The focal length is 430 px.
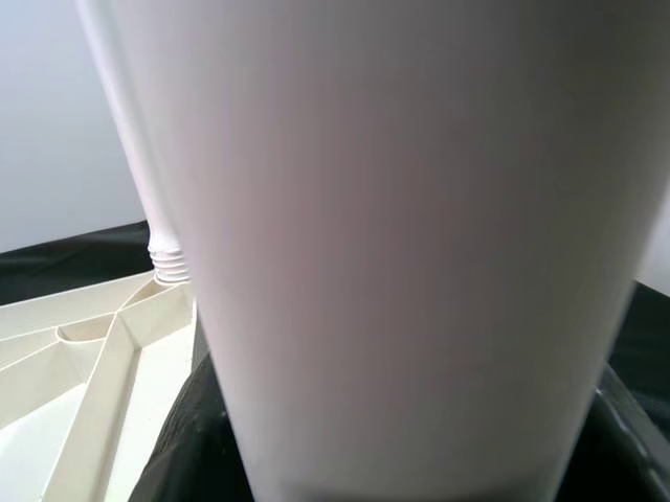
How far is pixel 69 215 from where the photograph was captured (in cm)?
46.8

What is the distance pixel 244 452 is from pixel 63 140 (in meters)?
0.49

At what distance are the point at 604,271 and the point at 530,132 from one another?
21 millimetres

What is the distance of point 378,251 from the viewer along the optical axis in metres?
0.04

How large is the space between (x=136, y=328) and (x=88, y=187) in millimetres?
276

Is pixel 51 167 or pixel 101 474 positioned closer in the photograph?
pixel 101 474

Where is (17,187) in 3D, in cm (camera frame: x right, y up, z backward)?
(-34.1, 6.1, -44.9)

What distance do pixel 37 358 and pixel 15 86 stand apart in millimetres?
321

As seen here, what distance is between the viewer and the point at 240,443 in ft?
0.21

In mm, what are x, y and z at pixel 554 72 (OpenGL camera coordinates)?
(19, 15, -37)

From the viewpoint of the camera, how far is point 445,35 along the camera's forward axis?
0.04m

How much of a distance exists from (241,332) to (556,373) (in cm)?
4.0

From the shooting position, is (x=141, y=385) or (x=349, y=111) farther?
(x=141, y=385)

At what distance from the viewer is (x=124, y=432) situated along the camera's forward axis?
20.8 centimetres

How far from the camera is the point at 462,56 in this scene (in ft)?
0.12

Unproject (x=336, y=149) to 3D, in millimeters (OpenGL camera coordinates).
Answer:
(0, 9, -40)

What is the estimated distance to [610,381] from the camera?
0.06m

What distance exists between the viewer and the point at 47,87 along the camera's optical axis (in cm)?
42.6

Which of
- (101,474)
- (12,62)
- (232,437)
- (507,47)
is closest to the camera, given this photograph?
(507,47)

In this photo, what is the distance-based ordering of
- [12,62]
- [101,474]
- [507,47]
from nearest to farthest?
1. [507,47]
2. [101,474]
3. [12,62]

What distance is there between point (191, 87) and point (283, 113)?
0.41 inches

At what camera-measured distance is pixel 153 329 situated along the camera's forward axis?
10.47 inches

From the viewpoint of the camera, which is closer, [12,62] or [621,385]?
[621,385]
